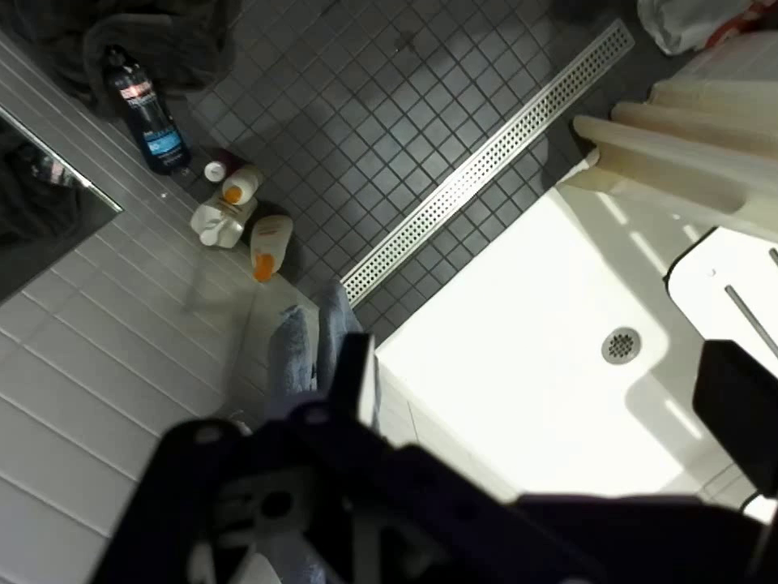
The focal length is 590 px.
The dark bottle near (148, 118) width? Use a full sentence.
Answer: The breadth of the dark bottle near (148, 118) is about 7.5 centimeters.
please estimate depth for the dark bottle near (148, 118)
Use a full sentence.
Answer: The estimated depth of the dark bottle near (148, 118) from the camera is 103.9 centimeters.
